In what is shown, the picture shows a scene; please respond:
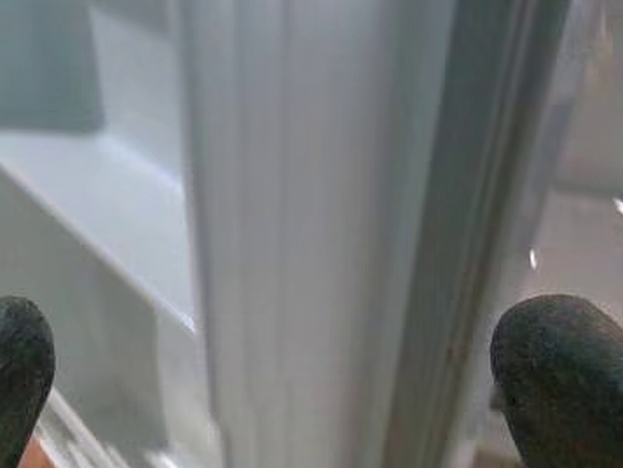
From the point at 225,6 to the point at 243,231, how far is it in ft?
0.215

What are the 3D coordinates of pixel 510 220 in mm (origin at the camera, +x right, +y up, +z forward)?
(62, 4, 236)

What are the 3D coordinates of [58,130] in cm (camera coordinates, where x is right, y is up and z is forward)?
(-16.4, 6.7, 44.4)

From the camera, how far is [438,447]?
300 mm

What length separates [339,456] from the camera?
304 mm

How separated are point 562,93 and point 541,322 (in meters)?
0.140

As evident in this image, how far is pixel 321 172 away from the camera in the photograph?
210 mm

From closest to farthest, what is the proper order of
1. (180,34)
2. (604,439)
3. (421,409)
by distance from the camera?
(604,439) → (180,34) → (421,409)

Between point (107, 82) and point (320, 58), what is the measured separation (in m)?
0.263

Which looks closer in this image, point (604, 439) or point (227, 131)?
point (604, 439)

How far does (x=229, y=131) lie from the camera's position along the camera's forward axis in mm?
193

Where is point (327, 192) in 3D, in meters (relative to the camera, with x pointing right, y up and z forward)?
(0.004, 0.012, 0.215)

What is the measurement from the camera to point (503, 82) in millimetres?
210

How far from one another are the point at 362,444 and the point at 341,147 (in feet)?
0.494

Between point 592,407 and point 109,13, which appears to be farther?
point 109,13

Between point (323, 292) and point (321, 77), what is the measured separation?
7.6 cm

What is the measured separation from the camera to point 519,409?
0.325ft

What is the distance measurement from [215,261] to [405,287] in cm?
7.3

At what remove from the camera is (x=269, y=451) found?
27.7 cm

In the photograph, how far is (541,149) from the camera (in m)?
0.227

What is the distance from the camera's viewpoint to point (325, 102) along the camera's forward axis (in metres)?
0.197

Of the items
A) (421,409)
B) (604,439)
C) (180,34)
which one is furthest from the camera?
(421,409)

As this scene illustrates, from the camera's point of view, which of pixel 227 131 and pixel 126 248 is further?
pixel 126 248
